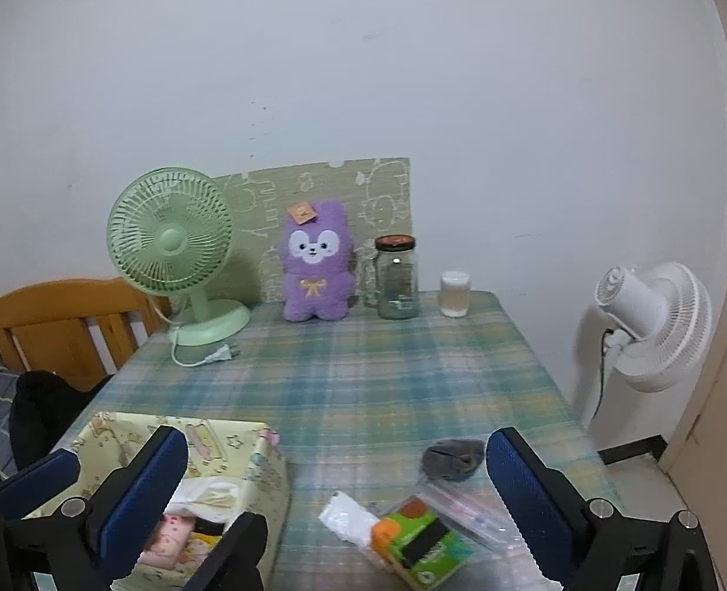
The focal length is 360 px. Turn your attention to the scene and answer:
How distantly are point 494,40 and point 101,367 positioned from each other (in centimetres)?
126.0

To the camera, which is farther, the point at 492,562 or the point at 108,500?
the point at 492,562

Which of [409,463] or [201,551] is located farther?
[409,463]

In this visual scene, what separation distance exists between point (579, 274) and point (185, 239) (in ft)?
2.669

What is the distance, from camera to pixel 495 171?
2.174 ft

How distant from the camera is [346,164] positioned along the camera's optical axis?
0.663 metres

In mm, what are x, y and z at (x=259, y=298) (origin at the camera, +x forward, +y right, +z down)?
(765, -225, 5)

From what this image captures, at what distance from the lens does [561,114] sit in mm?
608

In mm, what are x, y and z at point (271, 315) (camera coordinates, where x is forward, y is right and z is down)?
(701, -183, 38)

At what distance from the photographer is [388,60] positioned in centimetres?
58.2

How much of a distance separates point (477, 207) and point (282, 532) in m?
0.649

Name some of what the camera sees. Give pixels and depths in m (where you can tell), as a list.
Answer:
- white packet (348,519): 0.267 m
- yellow cartoon-print fabric box (275,469): 0.266 m
- rolled white cloth (210,496): 0.235 m
- small grey cloth (454,459): 0.290 m
- white floor fan (650,328)
- green-orange pack (421,546): 0.226 m

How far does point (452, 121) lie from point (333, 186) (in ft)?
0.879

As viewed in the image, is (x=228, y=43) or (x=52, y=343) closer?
(x=228, y=43)

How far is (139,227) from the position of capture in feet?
1.570

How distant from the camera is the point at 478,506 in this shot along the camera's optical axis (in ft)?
0.874

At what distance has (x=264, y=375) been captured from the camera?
0.512 m

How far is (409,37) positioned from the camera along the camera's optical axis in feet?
1.845
